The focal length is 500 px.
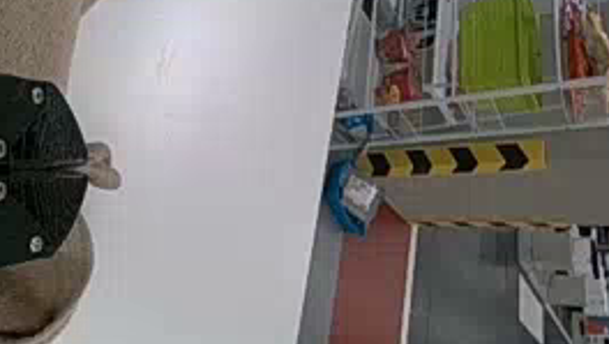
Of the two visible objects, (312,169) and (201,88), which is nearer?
(201,88)

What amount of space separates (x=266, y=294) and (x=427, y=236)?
317.6cm

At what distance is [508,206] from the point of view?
2.522 meters

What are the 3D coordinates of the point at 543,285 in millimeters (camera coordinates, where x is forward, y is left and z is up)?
(7450, -3352, -1599)

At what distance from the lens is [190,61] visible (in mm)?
336

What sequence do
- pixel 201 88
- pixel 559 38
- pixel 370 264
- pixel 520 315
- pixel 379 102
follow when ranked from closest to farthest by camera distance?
1. pixel 201 88
2. pixel 559 38
3. pixel 379 102
4. pixel 370 264
5. pixel 520 315

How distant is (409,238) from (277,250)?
282.5 centimetres

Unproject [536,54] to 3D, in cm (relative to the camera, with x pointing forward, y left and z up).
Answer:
(157.5, -69.2, 35.6)

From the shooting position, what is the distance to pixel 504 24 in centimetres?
155.0

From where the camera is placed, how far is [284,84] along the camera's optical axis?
1.434ft

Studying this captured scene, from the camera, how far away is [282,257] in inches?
16.38

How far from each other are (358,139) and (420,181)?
76.6 cm

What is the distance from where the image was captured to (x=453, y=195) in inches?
99.80

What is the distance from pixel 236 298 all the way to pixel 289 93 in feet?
0.600

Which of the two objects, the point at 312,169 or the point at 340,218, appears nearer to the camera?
the point at 312,169

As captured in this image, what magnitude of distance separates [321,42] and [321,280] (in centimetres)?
178.3

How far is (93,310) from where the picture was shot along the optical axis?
0.260m

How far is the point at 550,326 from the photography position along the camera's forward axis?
8234mm

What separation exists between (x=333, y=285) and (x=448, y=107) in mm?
914

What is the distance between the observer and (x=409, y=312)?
3.066 m

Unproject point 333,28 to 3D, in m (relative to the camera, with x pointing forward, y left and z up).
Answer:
(0.519, -0.028, 0.147)

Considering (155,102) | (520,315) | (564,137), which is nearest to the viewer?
(155,102)

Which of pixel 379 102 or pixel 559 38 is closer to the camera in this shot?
pixel 559 38
